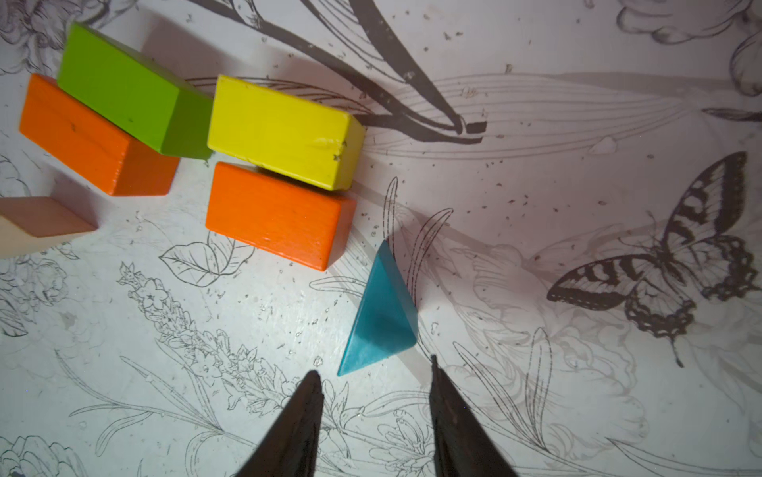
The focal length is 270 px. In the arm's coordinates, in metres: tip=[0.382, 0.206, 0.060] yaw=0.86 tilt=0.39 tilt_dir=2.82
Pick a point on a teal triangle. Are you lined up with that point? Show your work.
Teal triangle: at (385, 328)
Where the gripper would land: (383, 354)
Error right in the image ≈ 0.001 m
Error up in the image ≈ 0.010 m
Image right, in the arm's axes = (cos(yaw), sin(yaw)) = (cos(0.86), sin(0.86)) = (0.652, 0.758)
Image up, in the arm's axes = (-sin(yaw), cos(yaw)) = (-0.758, 0.652)
Move = error right × image right + error up × image up = 0.001 × (0.652, 0.758) + 0.010 × (-0.758, 0.652) = (-0.007, 0.007) m
Target = tip + move = (0.382, 0.206) + (-0.007, 0.007) = (0.375, 0.213) m
Length of the move = √((-0.007)² + 0.007²) = 0.010 m
Lined up (within 0.02 m)? 0.010 < 0.02, so yes
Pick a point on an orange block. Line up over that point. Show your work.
Orange block: at (107, 156)
Where the gripper would land: (383, 354)
Error right in the image ≈ -0.132 m
Error up in the image ≈ 0.079 m
Image right, in the arm's axes = (cos(yaw), sin(yaw)) = (cos(0.86), sin(0.86)) = (0.652, 0.758)
Image up, in the arm's axes = (-sin(yaw), cos(yaw)) = (-0.758, 0.652)
Move = error right × image right + error up × image up = -0.132 × (0.652, 0.758) + 0.079 × (-0.758, 0.652) = (-0.146, -0.049) m
Target = tip + move = (0.382, 0.206) + (-0.146, -0.049) = (0.236, 0.157) m
Length of the move = √((-0.146)² + (-0.049)²) = 0.154 m
Lined up before the move (within 0.02 m)? 0.154 ≥ 0.02, so no
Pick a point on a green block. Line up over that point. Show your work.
Green block: at (133, 92)
Where the gripper would land: (383, 354)
Error right in the image ≈ -0.113 m
Error up in the image ≈ 0.106 m
Image right, in the arm's axes = (cos(yaw), sin(yaw)) = (cos(0.86), sin(0.86)) = (0.652, 0.758)
Image up, in the arm's axes = (-sin(yaw), cos(yaw)) = (-0.758, 0.652)
Move = error right × image right + error up × image up = -0.113 × (0.652, 0.758) + 0.106 × (-0.758, 0.652) = (-0.154, -0.017) m
Target = tip + move = (0.382, 0.206) + (-0.154, -0.017) = (0.228, 0.189) m
Length of the move = √((-0.154)² + (-0.017)²) = 0.155 m
Lined up before the move (within 0.02 m)? 0.155 ≥ 0.02, so no
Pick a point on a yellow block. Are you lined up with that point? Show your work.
Yellow block: at (300, 138)
Where the gripper would land: (383, 354)
Error right in the image ≈ -0.036 m
Error up in the image ≈ 0.085 m
Image right, in the arm's axes = (cos(yaw), sin(yaw)) = (cos(0.86), sin(0.86)) = (0.652, 0.758)
Image up, in the arm's axes = (-sin(yaw), cos(yaw)) = (-0.758, 0.652)
Move = error right × image right + error up × image up = -0.036 × (0.652, 0.758) + 0.085 × (-0.758, 0.652) = (-0.088, 0.028) m
Target = tip + move = (0.382, 0.206) + (-0.088, 0.028) = (0.294, 0.234) m
Length of the move = √((-0.088)² + 0.028²) = 0.092 m
Lined up (within 0.02 m)? 0.092 ≥ 0.02, so no
